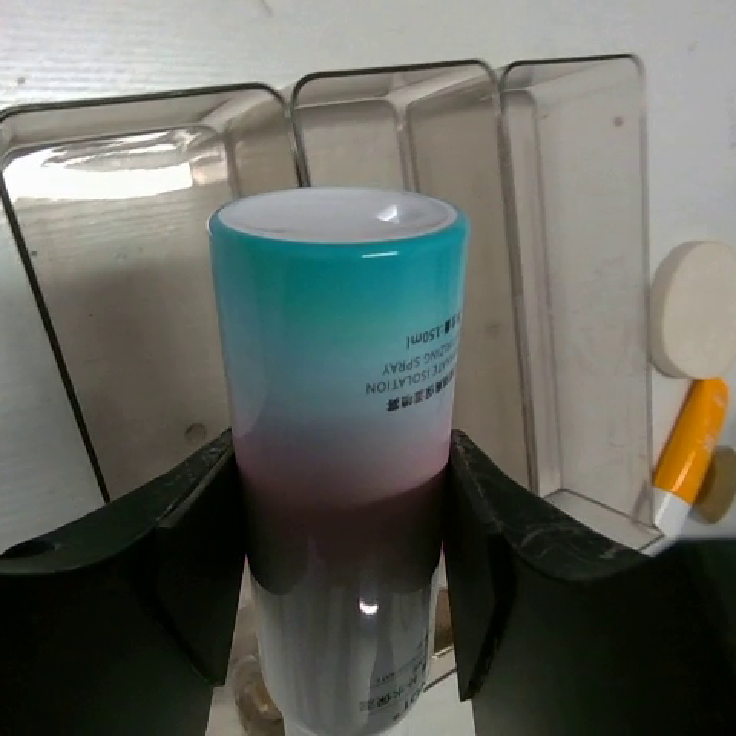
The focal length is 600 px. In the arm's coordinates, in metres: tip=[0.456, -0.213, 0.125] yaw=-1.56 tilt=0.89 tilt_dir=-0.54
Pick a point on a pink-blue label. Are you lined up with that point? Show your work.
Pink-blue label: pixel (342, 384)
Going straight down, the gripper lands at: (214, 380)
Offset right in the picture ≈ -0.026 m, after correcting for the viewing angle (in raw pixels, the point is right of the landing spot)
Offset up in the picture ≈ 0.023 m
Picture right, in the arm's axes = (cos(yaw), sin(yaw)) = (cos(-1.56), sin(-1.56)) = (0.011, -1.000)
Picture up, in the arm's axes = (-sin(yaw), cos(yaw)) = (1.000, 0.011)
Move = offset right × picture right + offset up × picture up = -0.026 × (0.011, -1.000) + 0.023 × (1.000, 0.011) = (0.023, 0.026) m
New position = tip + move = (0.456, -0.213) + (0.023, 0.026) = (0.479, -0.187) m
Distance to move = √(0.023² + 0.026²) = 0.035 m
Lined up (within 0.02 m)? 0.035 ≥ 0.02, so no
